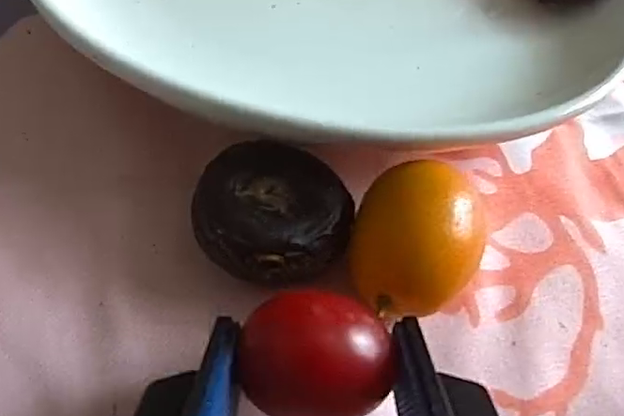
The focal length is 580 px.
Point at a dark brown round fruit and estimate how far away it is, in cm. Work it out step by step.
Location: (274, 218)
Edges: (196, 189), (349, 240)
Apparent span = sqrt((349 - 196)**2 + (240 - 189)**2) = 161 px
True span ~ 4.0 cm
Distance from the camera = focal length * true span / apparent span = 580 * 4.0 / 161 = 14.4 cm
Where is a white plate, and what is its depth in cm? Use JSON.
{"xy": [348, 39], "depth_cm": 20.0}
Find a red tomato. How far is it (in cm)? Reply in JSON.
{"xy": [316, 362], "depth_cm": 10.8}
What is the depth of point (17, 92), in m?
0.174
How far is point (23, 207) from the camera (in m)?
0.151
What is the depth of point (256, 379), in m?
0.111
